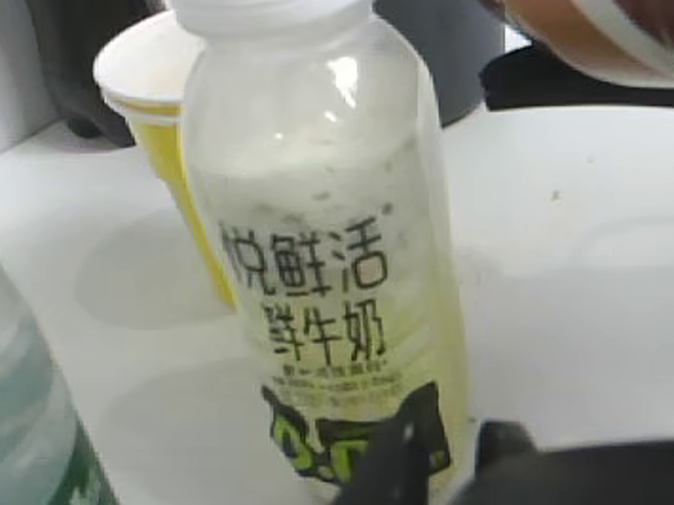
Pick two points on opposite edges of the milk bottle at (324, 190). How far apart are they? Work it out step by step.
Real size ≈ 5.3 cm
Endpoints: (197, 205), (444, 176)
Apparent size = √((444 − 197)² + (205 − 176)²) = 249 px
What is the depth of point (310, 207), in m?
0.180
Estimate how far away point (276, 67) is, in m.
0.176
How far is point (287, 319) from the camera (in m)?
0.196
